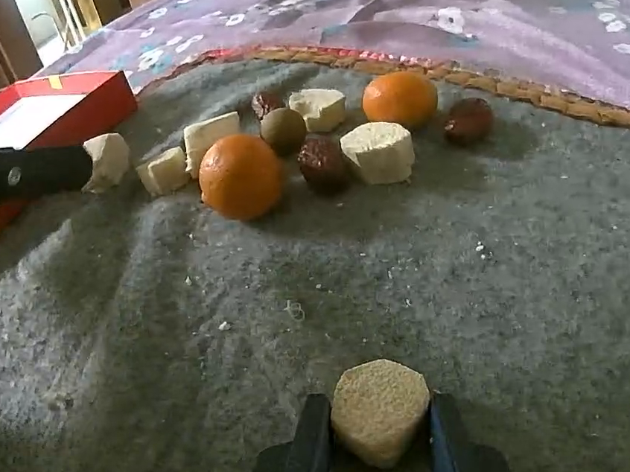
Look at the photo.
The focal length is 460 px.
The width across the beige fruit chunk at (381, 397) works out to 2.4 cm.
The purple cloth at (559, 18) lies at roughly 31.2 cm from the camera.
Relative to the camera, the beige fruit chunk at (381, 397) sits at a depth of 11.9 cm.
